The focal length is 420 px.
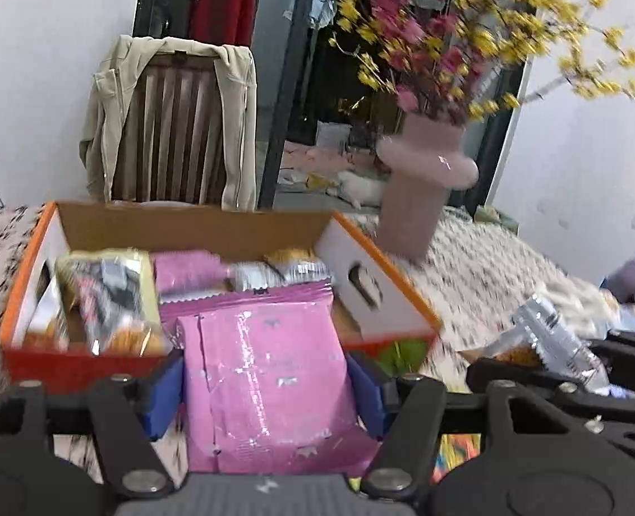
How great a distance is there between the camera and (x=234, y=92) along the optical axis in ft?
3.881

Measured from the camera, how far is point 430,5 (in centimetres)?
44.0

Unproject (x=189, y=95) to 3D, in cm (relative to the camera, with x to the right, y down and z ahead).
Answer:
(-38.4, -50.2, 117.7)

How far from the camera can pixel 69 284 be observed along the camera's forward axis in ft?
1.031

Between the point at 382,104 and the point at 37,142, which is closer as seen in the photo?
the point at 37,142

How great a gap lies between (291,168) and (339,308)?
9.499ft

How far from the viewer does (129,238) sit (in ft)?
1.366

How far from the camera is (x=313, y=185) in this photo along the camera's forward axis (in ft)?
10.236

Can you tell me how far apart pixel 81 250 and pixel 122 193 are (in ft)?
3.020

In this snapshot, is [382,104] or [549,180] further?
[382,104]

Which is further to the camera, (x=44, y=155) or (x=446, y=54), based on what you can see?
(x=44, y=155)

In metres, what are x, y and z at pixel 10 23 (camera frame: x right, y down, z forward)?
(-1.167, -0.931, 1.113)

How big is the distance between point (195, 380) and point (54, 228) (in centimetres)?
31.8

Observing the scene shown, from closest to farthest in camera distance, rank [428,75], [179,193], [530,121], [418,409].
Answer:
1. [418,409]
2. [428,75]
3. [179,193]
4. [530,121]

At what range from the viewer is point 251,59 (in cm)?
118.7

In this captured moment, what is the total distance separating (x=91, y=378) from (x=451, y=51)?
19.04 inches

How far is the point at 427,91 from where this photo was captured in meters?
0.510

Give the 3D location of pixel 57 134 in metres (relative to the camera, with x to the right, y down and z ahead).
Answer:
(-1.082, -0.526, 1.464)

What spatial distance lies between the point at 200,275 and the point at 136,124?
3.196 feet

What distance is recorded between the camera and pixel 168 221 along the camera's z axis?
0.425 meters

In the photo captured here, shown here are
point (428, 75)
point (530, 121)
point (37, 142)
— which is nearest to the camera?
point (428, 75)

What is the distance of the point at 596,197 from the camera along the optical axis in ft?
7.333

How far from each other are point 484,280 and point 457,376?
0.255 meters
